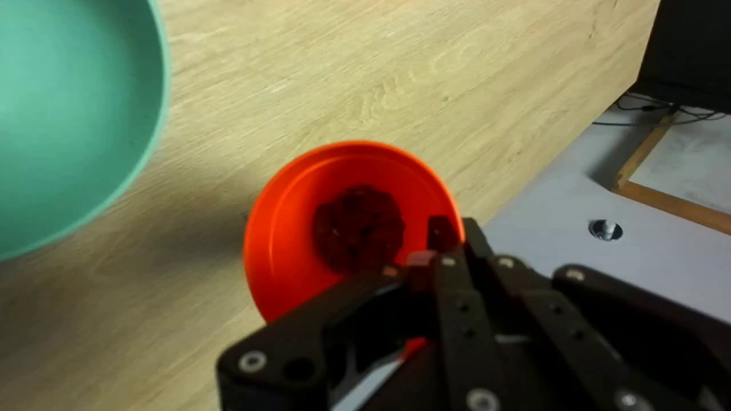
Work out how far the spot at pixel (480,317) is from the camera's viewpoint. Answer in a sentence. From the viewpoint of this photo, the spot at pixel (480,317) is 9.4 cm away.
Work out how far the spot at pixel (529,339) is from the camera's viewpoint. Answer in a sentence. From the viewpoint of this photo, the spot at pixel (529,339) is 9.7 cm away.
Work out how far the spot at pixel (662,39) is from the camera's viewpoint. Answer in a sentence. From the viewpoint of this photo, the spot at pixel (662,39) is 115.8 cm away.
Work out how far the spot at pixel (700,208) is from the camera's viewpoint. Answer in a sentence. From the viewpoint of this photo, the spot at pixel (700,208) is 109.2 cm away.
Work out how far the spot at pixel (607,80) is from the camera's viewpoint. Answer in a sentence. From the viewpoint of this photo, the spot at pixel (607,80) is 84.4 cm away.
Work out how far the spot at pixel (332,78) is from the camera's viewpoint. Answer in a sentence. From the viewpoint of this photo, the spot at pixel (332,78) is 34.2 cm away.
